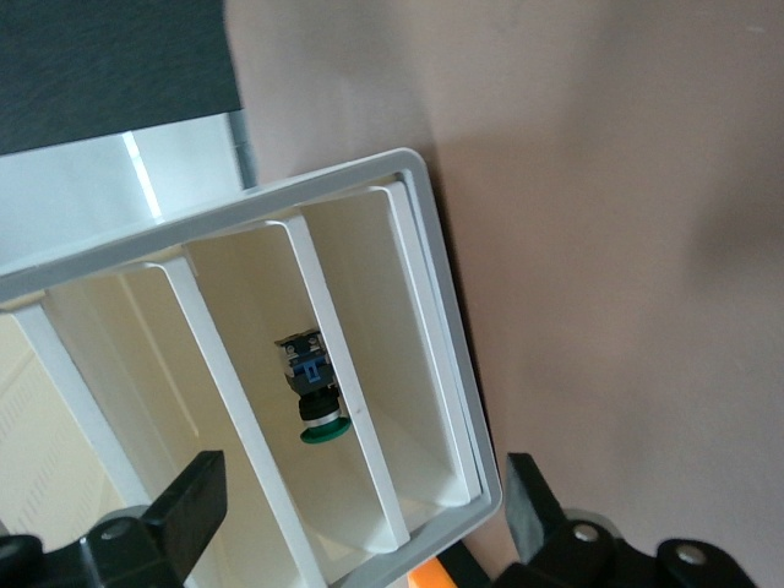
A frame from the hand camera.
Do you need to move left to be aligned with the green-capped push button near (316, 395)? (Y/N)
Y
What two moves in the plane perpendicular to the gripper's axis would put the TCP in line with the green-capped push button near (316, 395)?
left by 0.046 m, then down by 0.021 m
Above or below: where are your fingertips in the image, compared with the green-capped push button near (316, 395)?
below
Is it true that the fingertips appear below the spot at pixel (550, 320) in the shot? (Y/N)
Y
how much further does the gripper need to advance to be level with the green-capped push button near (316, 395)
0.171 m
